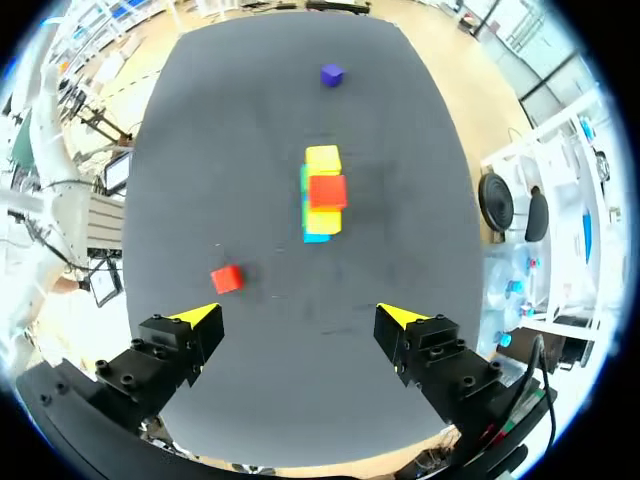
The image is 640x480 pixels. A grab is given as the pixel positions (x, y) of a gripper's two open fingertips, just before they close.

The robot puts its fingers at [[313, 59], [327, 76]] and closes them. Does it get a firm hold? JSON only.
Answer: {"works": false, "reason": "finger_hits_object"}

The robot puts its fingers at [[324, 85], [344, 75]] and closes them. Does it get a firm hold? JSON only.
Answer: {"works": true}

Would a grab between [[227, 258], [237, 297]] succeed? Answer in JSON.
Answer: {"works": true}

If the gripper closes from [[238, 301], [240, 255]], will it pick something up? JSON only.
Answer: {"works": true}

